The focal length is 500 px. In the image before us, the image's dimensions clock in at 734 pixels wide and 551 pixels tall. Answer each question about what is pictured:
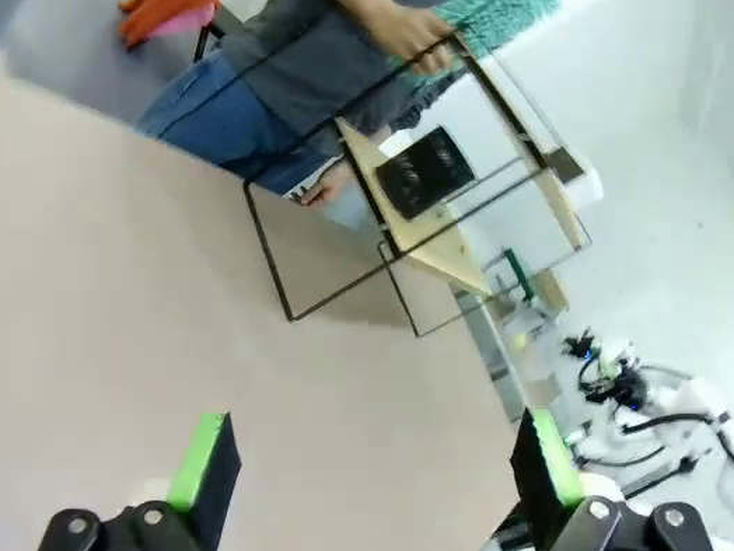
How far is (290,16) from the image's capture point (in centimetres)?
76.4

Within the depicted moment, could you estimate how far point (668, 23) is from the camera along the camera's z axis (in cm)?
252.4

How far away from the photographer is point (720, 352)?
2.99m

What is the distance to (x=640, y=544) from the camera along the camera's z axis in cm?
8.1

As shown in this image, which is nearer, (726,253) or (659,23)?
(659,23)

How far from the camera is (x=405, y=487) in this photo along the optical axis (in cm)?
62.0

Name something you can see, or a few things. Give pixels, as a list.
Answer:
- shelf (446,251)

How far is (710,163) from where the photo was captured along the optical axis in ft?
10.78

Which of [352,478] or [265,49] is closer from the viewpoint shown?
[352,478]

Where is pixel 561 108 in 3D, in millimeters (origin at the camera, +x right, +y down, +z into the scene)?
(1277, -1103, 3049)

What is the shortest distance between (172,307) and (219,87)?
1.741 ft

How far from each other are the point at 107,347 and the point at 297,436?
22.1 centimetres

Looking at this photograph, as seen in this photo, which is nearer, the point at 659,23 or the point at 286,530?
the point at 286,530

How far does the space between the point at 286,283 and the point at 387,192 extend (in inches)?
6.82

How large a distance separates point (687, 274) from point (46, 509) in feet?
12.99

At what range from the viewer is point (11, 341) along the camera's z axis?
0.929ft

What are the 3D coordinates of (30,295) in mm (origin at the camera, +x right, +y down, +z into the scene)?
(-247, 12, 315)

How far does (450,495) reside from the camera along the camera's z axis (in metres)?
0.71
